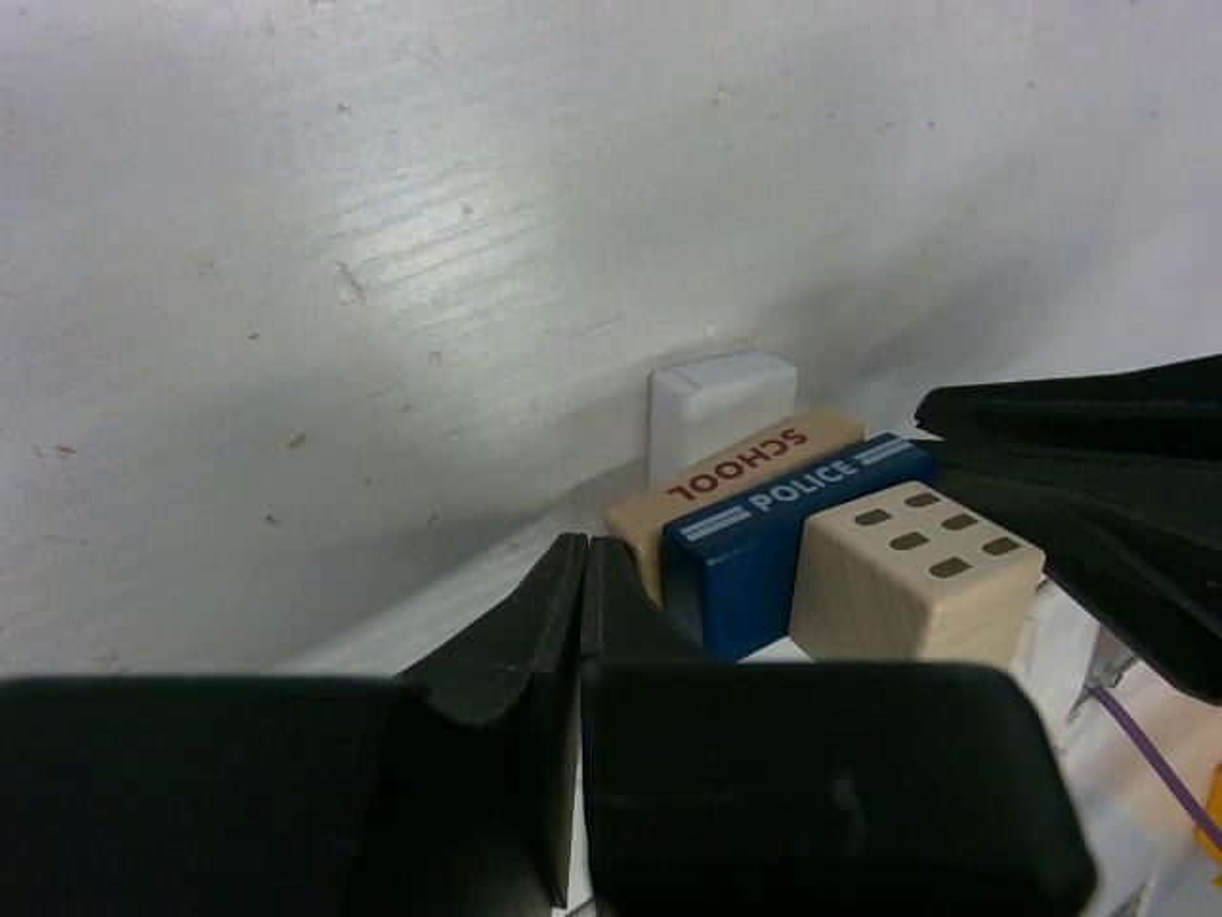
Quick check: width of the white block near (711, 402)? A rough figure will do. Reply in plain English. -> Maybe 22 millimeters.
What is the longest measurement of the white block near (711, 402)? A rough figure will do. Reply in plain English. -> I'd say 35 millimeters.
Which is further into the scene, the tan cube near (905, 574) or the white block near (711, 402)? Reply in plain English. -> The white block is deeper.
